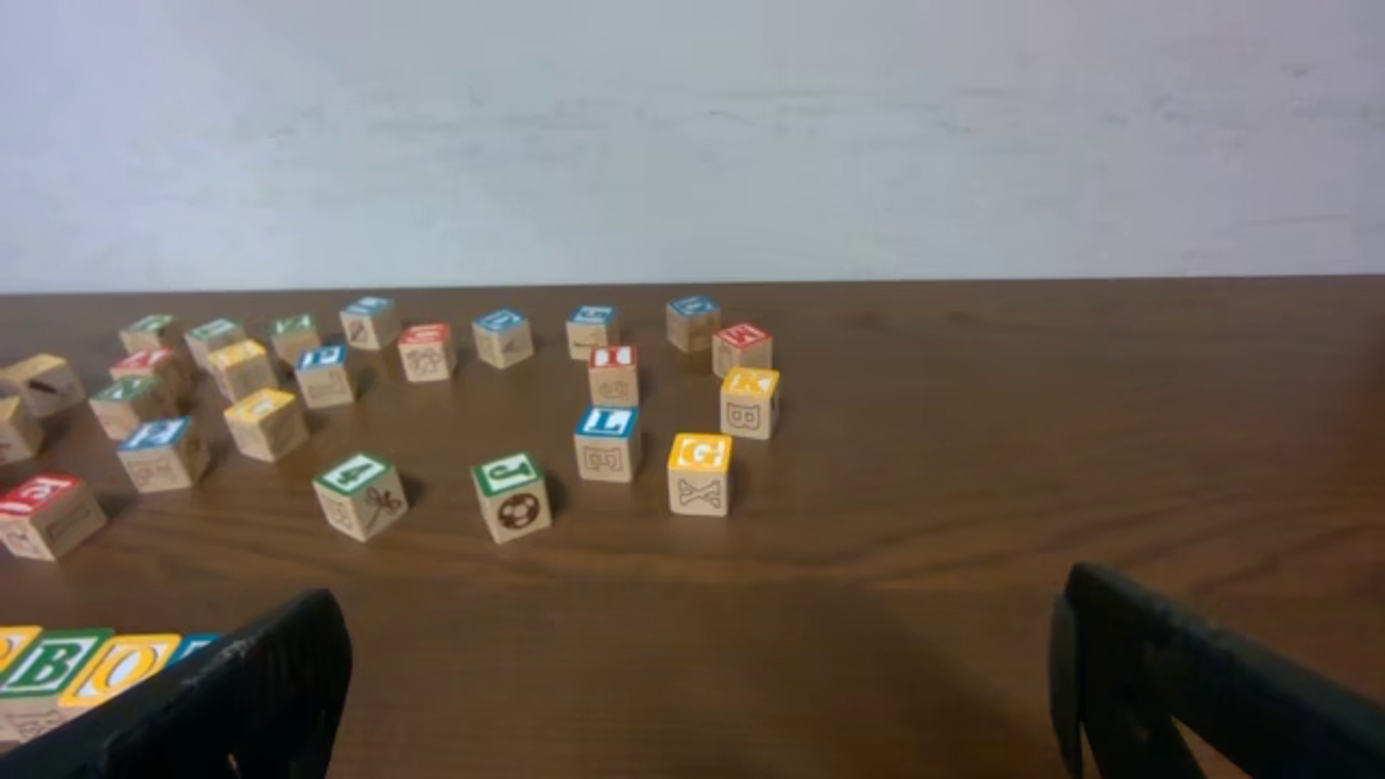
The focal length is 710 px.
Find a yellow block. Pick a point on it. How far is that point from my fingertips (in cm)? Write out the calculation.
Where the fingertips would meet: pixel (684, 644), depth ~ 9.5 cm
Yellow block: pixel (700, 453), depth ~ 35.6 cm
Forward = object depth - fingertip depth = 35.6 - 9.5 = 26.1 cm
Right of the fingertips ~ 0.8 cm
Down from the fingertips ~ -0.1 cm
Total distance = sqrt(forward**2 + right**2 + down**2) = sqrt(26.1**2 + 0.8**2 + (-0.1)**2) = 26.1 cm
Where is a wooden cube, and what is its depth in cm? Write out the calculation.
Pixel: (358, 487)
Opposite edges: (328, 516), (399, 475)
Size in the image = sqrt((399 - 328)**2 + (516 - 475)**2) = 82 px
True size ~ 4.0 cm
Depth = focal length * true size / size in the image = 710 * 4.0 / 82 = 34.6 cm
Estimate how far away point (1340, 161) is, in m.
0.54
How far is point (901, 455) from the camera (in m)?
0.40
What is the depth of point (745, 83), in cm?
53.8
